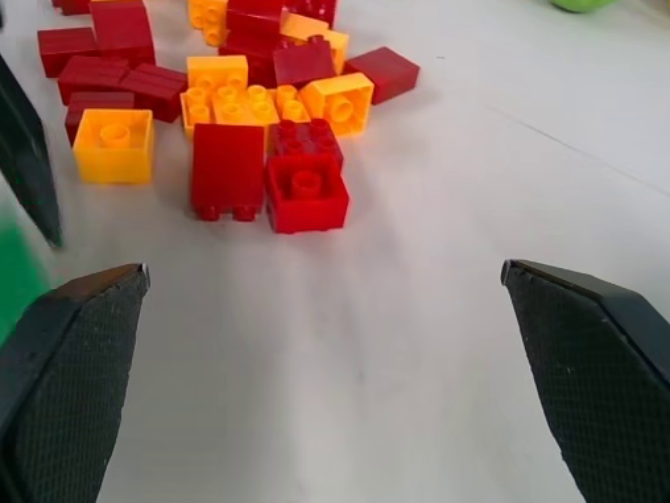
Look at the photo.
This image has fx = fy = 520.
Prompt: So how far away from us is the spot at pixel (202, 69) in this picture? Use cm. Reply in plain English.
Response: The camera is separated from the spot at pixel (202, 69) by 26.3 centimetres.

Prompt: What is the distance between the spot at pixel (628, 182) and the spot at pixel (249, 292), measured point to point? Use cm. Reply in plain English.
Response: Measured in 3D, the distance from the spot at pixel (628, 182) to the spot at pixel (249, 292) is 21.8 centimetres.

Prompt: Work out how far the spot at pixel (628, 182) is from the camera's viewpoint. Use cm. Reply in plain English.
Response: In camera coordinates, the spot at pixel (628, 182) has a depth of 29.3 centimetres.

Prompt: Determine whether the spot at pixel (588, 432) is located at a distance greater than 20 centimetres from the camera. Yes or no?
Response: no

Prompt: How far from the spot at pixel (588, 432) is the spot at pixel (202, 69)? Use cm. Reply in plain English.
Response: The distance separating the spot at pixel (202, 69) and the spot at pixel (588, 432) is roughly 24.5 centimetres.

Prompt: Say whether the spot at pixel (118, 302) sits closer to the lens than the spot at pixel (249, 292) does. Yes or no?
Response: yes

